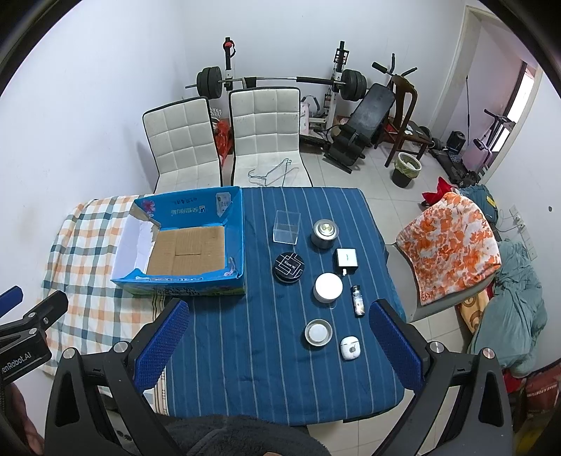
Moving the white earbud case located at (350, 347) over to the open blue cardboard box located at (235, 225) requires a horizontal shift in the frame to the left.
the way the orange floral cloth located at (452, 242) has to move sideways to be horizontally centred in the shot: left.
the orange floral cloth located at (452, 242) is the destination; in depth from the camera, the white earbud case located at (350, 347) goes farther
If the open blue cardboard box located at (235, 225) were picked up and set down at the white charger located at (346, 261), it would have traveled across the image to the right.
direction to move the orange floral cloth located at (452, 242) to reach the white jar located at (328, 288), left or right: left
Carrying the open blue cardboard box located at (235, 225) to the metal tin located at (324, 233) means a horizontal move to the right in the frame.
